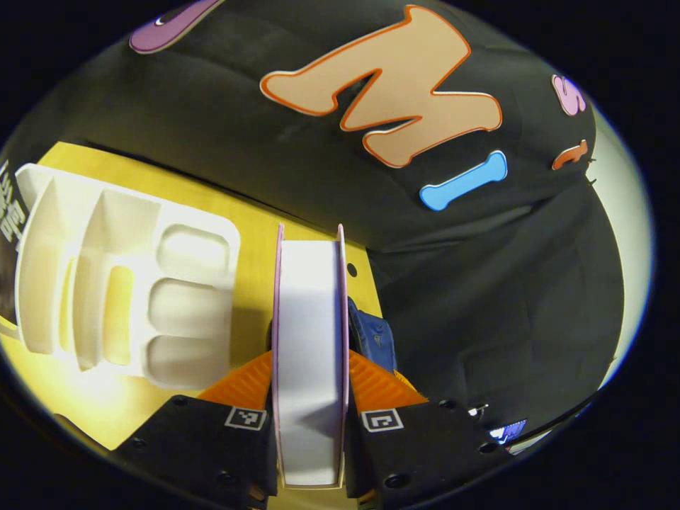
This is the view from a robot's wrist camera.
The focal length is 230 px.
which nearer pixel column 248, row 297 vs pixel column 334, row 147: Pixel column 334, row 147
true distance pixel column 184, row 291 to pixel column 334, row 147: 34.4 cm
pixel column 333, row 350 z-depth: 10.1 cm
